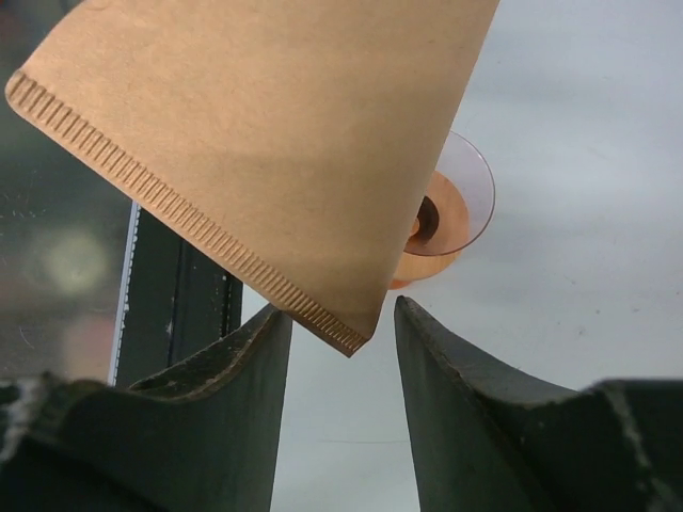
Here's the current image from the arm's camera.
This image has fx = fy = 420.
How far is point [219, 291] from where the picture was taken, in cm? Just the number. 51.9
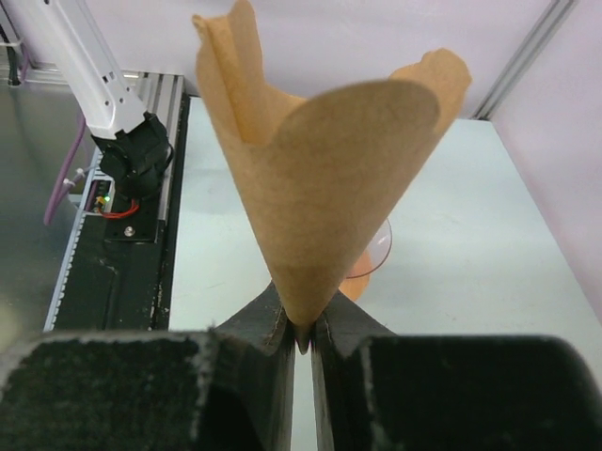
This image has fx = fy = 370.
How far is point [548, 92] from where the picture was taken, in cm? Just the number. 74.1
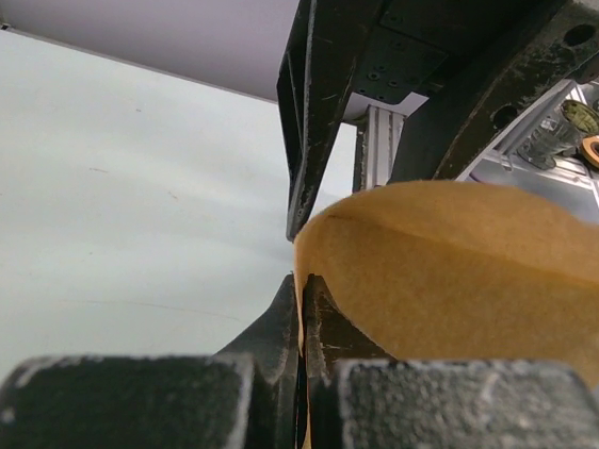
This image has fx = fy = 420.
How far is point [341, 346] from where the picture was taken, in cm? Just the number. 8.5
